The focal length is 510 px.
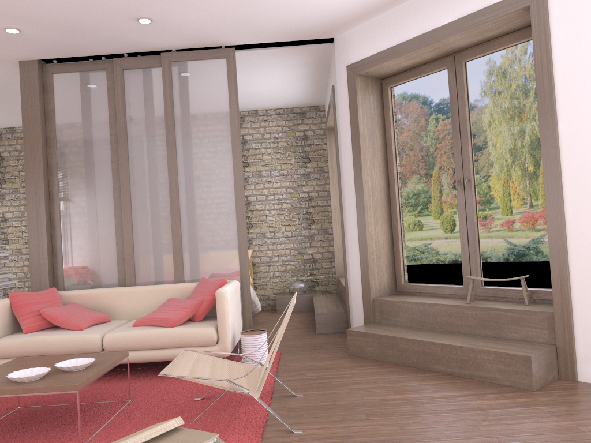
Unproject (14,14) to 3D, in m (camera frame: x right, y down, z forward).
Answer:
(-2.44, -1.79, 4.44)

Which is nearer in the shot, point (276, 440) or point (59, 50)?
point (276, 440)

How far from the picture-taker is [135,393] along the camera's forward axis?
4.01 m

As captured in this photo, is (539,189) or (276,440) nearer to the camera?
(276,440)

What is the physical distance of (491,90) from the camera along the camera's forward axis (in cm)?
448

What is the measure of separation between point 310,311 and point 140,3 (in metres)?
4.89

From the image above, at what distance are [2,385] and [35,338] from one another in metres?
1.41

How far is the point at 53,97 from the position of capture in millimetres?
5612

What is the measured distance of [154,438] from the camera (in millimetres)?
2133

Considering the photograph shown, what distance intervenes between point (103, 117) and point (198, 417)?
142 inches

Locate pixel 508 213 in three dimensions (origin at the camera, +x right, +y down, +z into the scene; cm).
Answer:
(183, -7, 440)

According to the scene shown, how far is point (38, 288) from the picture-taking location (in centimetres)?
545

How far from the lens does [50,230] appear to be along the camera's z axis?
18.2 feet

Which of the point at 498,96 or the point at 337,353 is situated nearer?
the point at 498,96

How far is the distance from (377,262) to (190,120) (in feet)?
8.15

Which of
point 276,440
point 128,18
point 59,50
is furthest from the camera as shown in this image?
point 59,50

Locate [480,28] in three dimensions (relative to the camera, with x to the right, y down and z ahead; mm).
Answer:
(1514, -1580, 4190)

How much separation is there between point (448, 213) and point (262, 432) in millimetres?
2787

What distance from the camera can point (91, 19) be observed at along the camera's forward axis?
4629 mm

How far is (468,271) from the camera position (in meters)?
4.69

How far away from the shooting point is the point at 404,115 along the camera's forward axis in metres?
5.22

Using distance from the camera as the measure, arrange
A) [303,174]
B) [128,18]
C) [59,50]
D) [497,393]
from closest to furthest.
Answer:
1. [497,393]
2. [128,18]
3. [59,50]
4. [303,174]

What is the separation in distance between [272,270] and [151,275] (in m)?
3.00
